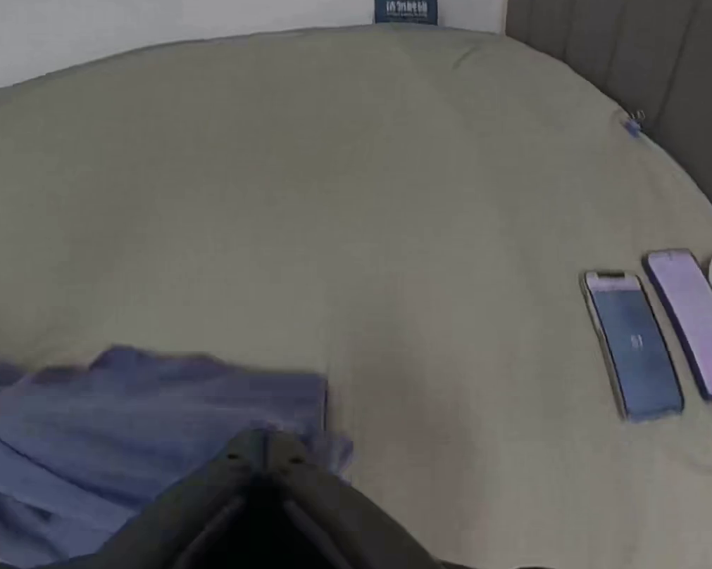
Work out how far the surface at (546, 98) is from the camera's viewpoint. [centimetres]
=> 55.0
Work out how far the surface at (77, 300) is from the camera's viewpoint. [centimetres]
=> 29.9
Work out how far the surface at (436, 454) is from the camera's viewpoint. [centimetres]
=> 24.2
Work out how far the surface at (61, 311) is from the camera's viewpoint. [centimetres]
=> 29.0
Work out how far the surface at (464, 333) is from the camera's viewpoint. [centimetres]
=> 30.1
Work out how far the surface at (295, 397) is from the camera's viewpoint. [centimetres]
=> 25.4
